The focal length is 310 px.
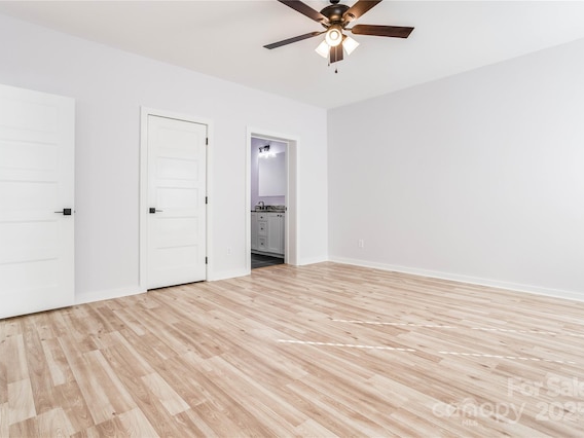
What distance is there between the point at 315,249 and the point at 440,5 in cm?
402

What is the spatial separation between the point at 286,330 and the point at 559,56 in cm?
428

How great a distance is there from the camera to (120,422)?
56.5 inches

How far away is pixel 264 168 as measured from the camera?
7665mm

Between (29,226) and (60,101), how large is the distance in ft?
4.17

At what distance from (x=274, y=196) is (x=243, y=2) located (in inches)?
197

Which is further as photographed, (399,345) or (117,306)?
(117,306)

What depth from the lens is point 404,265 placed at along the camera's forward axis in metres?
4.92

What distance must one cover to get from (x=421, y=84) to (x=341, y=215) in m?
2.45

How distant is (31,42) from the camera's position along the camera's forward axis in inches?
117

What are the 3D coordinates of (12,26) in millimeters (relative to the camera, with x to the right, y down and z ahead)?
(-2683, -1852, 2891)

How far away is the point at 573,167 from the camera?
352 centimetres

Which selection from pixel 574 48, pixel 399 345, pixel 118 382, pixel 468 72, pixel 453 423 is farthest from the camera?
pixel 468 72

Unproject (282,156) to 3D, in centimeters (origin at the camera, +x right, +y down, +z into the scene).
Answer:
(-24, -147, 725)

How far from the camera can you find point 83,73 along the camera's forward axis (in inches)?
129

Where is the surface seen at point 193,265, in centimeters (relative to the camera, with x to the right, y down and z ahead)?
(-134, 64, 417)

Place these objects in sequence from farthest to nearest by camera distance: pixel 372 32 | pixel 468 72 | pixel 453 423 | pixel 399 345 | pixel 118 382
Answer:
pixel 468 72 > pixel 372 32 > pixel 399 345 > pixel 118 382 > pixel 453 423

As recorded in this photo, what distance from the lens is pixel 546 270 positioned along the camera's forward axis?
3.68 metres

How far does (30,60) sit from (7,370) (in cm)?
287

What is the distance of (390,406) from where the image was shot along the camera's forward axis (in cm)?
158

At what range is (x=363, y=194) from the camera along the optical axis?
215 inches

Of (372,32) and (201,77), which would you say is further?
(201,77)

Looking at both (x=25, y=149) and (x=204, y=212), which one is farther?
(x=204, y=212)
